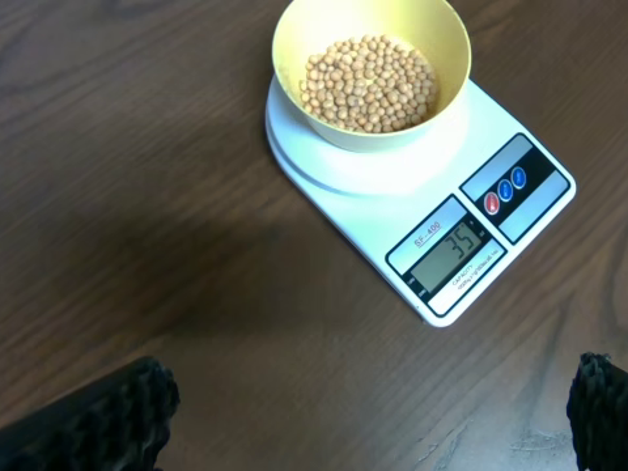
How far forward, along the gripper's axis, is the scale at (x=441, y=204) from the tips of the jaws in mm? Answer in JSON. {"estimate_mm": 200}
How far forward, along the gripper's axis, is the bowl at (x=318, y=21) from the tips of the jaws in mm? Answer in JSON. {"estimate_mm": 237}
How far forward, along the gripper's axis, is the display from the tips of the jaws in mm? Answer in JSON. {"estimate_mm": 183}
